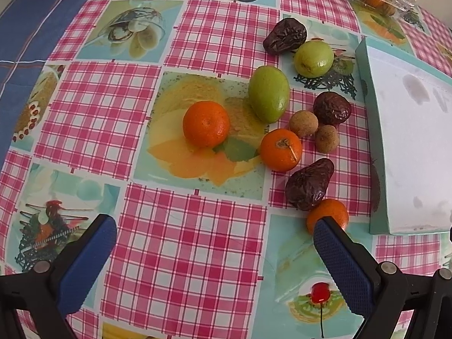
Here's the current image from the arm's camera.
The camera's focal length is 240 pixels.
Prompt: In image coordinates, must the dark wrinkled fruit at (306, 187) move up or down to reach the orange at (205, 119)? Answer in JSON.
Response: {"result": "up"}

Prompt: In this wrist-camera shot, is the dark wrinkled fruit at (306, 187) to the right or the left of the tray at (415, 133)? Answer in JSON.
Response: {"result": "left"}

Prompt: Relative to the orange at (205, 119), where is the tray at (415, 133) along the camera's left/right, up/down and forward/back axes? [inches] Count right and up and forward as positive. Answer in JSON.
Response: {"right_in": 10.3, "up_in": -0.2, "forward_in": 1.2}

